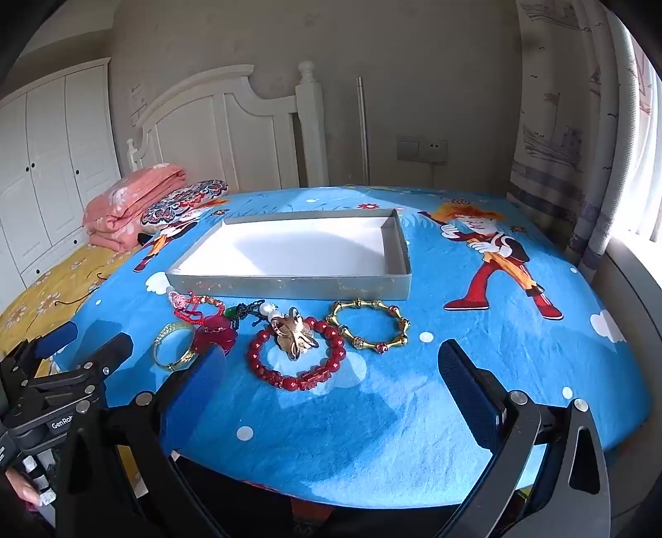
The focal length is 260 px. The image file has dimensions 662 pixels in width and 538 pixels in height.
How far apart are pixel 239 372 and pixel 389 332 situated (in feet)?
0.450

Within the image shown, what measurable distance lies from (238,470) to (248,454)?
1.5 cm

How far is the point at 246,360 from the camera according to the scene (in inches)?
8.15

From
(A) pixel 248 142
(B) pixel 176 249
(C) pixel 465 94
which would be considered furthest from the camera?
(A) pixel 248 142

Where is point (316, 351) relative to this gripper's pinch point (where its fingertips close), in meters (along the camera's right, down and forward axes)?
(-0.015, 0.030, 0.082)

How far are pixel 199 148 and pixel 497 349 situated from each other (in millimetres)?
1384

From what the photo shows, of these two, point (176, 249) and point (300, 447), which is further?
point (176, 249)

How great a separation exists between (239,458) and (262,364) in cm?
8.6

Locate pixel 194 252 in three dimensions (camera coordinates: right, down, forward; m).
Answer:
(-0.205, -0.032, 0.340)

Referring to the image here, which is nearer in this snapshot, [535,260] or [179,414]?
[179,414]

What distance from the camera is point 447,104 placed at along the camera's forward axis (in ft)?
2.110

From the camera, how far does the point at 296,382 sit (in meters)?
0.177

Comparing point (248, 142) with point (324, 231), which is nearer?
point (324, 231)

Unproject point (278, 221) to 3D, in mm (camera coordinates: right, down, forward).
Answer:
(-89, -85, 405)

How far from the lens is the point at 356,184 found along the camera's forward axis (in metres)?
0.936

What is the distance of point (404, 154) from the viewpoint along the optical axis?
80.4cm

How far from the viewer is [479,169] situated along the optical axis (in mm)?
719

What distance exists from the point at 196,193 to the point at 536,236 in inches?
38.89

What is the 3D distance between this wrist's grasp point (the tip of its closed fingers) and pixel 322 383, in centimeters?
7.4

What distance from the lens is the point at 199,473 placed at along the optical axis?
11.8cm

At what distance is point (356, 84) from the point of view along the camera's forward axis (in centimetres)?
65.0

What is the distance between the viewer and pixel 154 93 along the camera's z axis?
1012mm

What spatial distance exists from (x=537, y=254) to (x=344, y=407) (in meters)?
0.358

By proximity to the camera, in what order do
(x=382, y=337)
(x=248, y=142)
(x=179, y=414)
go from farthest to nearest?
(x=248, y=142)
(x=382, y=337)
(x=179, y=414)

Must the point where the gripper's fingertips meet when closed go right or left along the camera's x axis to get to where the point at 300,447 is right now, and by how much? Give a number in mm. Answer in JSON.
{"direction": "left", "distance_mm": 23}

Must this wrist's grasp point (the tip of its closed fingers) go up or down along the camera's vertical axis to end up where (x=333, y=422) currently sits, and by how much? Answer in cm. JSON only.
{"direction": "down", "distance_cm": 6.7}

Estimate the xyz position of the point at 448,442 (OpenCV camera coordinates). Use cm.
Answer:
(7.7, 11.3, 13.1)
